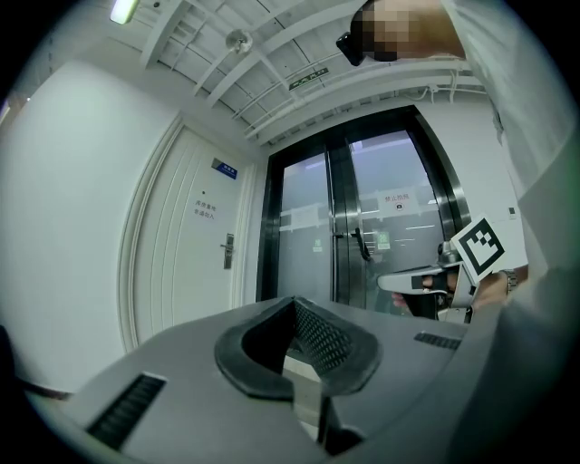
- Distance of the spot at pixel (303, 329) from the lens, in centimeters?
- 8.6cm
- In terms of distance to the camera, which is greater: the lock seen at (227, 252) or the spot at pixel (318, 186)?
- The spot at pixel (318, 186)
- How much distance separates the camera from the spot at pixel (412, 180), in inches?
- 34.3in
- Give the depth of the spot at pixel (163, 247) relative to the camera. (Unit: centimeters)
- 77.5cm
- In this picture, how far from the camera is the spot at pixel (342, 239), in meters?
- 1.122m
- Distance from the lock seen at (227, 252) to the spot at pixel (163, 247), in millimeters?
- 545mm
